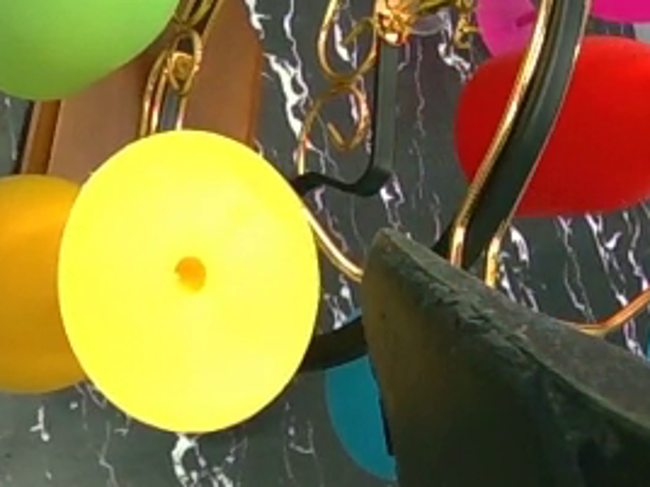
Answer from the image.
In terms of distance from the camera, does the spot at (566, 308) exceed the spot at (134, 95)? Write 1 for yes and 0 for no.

1

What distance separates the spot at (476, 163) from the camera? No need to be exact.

Around 44 cm

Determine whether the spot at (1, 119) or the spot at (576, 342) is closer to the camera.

The spot at (576, 342)

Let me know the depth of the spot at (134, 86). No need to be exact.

Around 51 cm

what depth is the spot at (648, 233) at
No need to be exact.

Around 82 cm

